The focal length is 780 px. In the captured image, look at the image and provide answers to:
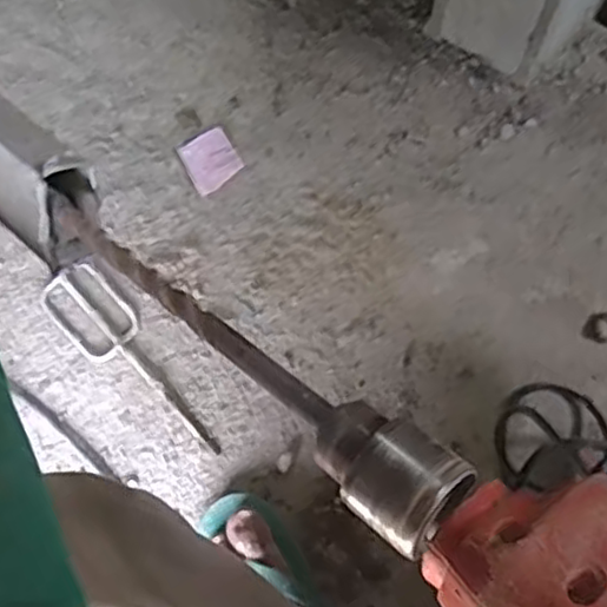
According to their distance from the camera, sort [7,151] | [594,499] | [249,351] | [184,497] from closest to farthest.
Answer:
[594,499], [249,351], [7,151], [184,497]

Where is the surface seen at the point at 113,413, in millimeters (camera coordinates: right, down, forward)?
(-180, 103, 749)

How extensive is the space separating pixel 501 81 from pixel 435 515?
68.6cm

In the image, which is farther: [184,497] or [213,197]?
[213,197]

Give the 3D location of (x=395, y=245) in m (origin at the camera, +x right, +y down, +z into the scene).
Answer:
(0.093, -0.059, 0.789)

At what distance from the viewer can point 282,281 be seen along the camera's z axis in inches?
30.77

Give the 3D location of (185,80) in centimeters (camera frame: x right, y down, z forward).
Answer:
(-13.1, -24.7, 85.5)

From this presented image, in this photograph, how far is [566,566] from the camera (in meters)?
0.20

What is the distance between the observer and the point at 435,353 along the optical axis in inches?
29.59

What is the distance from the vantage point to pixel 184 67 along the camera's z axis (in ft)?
2.83

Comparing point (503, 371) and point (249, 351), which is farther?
point (503, 371)

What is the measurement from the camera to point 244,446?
736mm

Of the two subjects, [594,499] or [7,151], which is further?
[7,151]

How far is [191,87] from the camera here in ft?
2.80

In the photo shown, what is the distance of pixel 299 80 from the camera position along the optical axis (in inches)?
33.28

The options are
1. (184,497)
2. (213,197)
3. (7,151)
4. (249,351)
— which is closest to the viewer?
(249,351)

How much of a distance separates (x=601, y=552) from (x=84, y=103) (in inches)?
30.46

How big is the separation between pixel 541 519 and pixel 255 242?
605 millimetres

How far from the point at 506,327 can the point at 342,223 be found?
0.629 feet

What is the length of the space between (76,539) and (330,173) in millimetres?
527

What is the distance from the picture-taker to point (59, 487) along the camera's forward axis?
37.6 cm

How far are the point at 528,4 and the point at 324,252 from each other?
0.31 meters

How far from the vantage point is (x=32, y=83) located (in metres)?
0.86
